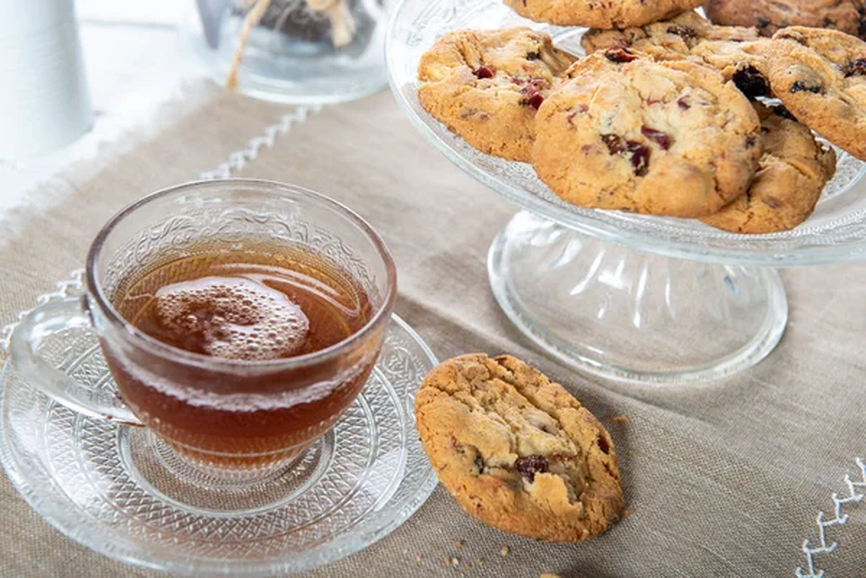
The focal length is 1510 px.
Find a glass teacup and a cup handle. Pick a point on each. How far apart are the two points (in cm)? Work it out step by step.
Glass teacup: at (217, 382), depth ~ 39.3 cm
Cup handle: at (54, 376), depth ~ 41.5 cm
Difference across the image ~ 4.8 cm
Depth difference = 41.5 - 39.3 = 2.2 cm
Total distance = sqrt(difference across the image**2 + depth difference**2) = sqrt(4.8**2 + 2.2**2) = 5.3 cm
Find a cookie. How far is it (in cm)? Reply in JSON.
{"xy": [645, 137], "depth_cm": 44.8}
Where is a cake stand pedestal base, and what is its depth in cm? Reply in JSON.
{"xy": [632, 307], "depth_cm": 54.5}
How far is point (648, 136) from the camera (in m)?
0.449
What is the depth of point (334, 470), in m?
0.441
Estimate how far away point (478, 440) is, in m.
0.436
